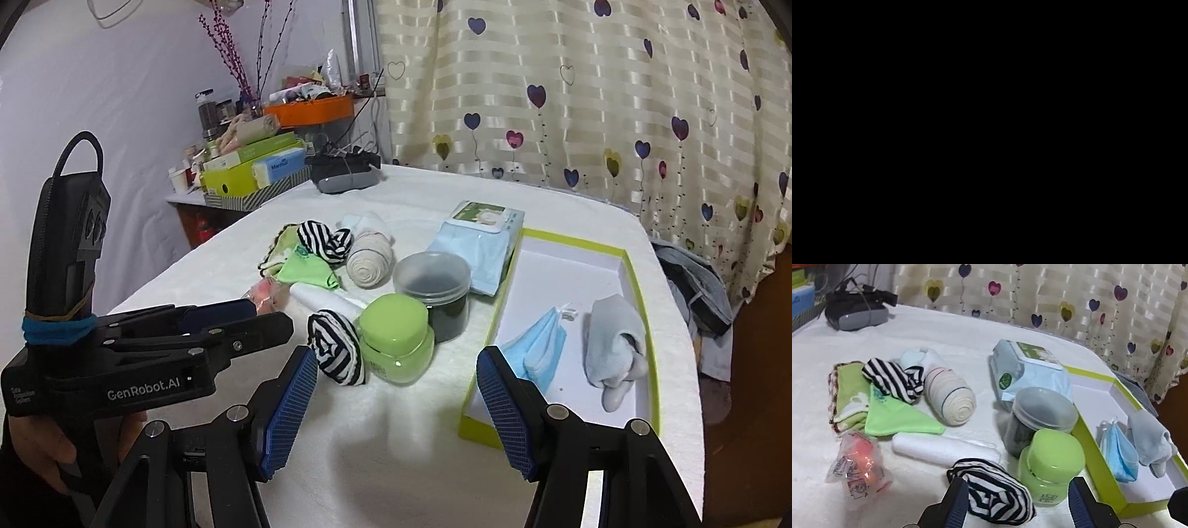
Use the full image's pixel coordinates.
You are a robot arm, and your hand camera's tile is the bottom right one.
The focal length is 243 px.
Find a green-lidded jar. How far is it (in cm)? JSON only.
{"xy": [1053, 463], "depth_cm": 18.9}
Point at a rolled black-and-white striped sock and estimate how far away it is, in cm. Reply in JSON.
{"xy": [996, 499], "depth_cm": 18.6}
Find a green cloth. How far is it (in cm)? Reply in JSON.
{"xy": [896, 416], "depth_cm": 22.1}
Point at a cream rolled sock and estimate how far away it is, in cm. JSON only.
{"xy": [951, 398], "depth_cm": 24.4}
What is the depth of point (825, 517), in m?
0.14
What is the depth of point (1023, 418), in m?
0.23
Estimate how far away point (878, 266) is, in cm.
61.5
